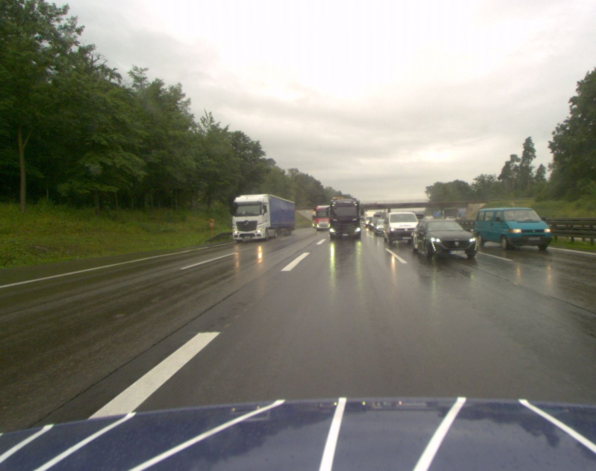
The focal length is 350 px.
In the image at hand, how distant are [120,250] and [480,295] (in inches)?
815

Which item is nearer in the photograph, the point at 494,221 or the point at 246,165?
the point at 494,221

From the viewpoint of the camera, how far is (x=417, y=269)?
10728mm

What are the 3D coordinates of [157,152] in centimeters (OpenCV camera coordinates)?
(-1226, -743, 3324)

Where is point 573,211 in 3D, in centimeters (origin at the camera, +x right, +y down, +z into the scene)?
(4554, -389, 5232)

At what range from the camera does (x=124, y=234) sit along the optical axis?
25.1m

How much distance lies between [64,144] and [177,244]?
10.1 m

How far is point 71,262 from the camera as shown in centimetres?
1839

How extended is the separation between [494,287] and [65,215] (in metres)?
26.7

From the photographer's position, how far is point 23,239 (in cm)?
1854

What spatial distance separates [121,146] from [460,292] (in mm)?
30477

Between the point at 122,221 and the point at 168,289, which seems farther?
the point at 122,221

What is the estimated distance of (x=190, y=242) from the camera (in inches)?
1159

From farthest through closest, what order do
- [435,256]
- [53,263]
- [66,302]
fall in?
[53,263], [435,256], [66,302]

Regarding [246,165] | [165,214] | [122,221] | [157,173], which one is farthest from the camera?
[246,165]

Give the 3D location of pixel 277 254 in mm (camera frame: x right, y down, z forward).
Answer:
(-834, 912, 17422)

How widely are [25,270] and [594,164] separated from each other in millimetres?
77825

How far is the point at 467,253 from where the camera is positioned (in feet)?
39.2

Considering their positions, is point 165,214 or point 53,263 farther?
point 165,214

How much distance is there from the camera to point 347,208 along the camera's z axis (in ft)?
95.5

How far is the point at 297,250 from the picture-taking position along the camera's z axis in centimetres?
1957

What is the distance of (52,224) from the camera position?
21407 mm

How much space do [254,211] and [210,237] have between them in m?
7.81
